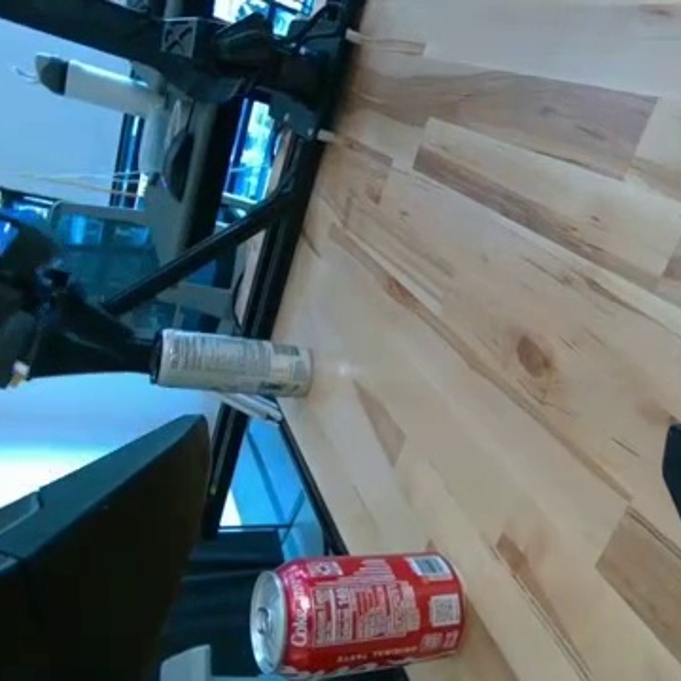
<question>How far left/right, up/down and in/out from the fingertips is the red can?</question>
<answer>3.2 centimeters to the left, 21.0 centimeters down and 17.7 centimeters forward, gripper frame.</answer>
